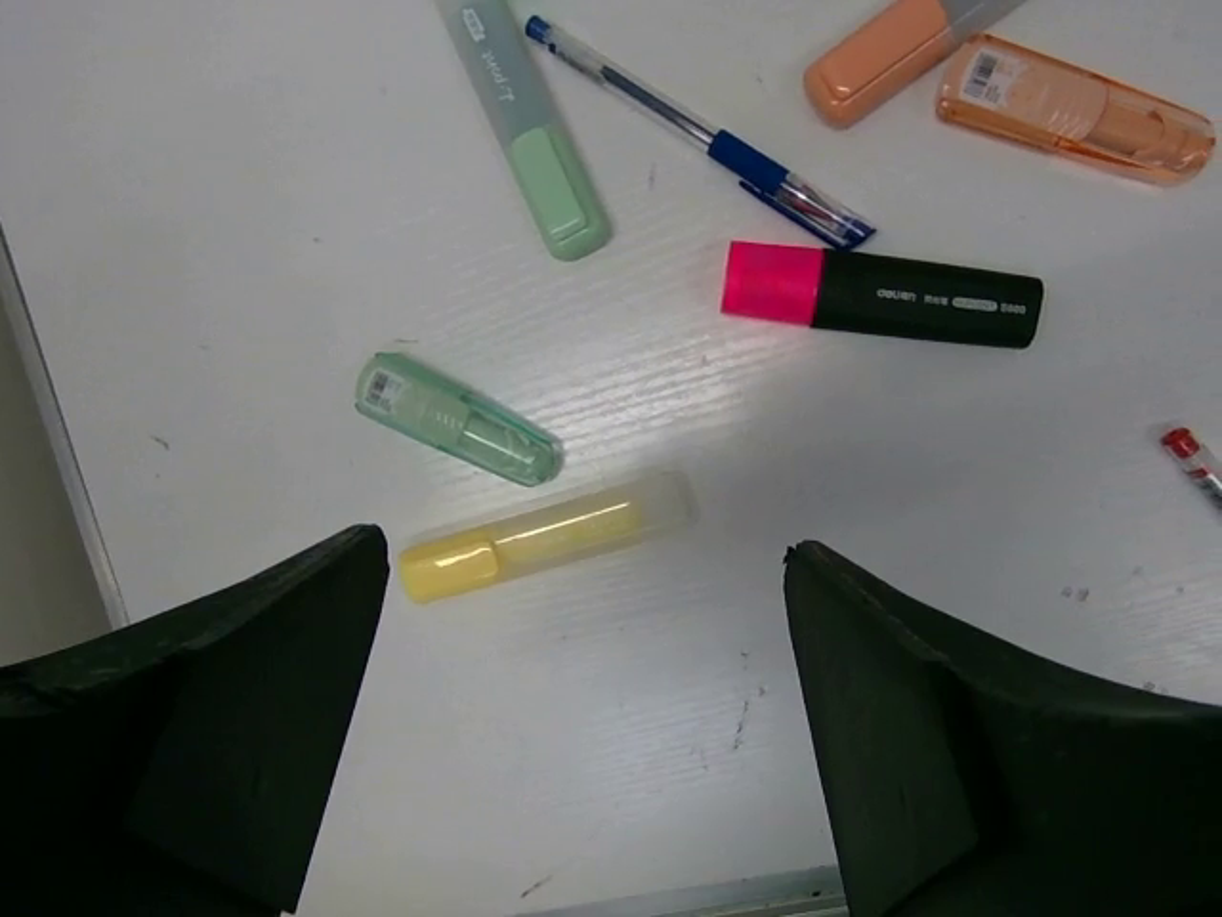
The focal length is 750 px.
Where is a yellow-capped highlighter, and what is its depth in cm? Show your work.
Position in the image: (608, 520)
Endpoints: (404, 580), (688, 496)
Apparent size = √((688 − 404)² + (580 − 496)²) = 296 px
Physical size ≈ 11.6 cm
Distance = focal length × physical size / apparent size = 750 × 11.6 / 296 = 29.4 cm
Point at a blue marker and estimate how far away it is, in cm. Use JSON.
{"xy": [787, 191], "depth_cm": 26.1}
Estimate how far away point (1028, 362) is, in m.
0.26
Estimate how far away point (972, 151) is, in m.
0.25
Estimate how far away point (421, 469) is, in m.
0.30
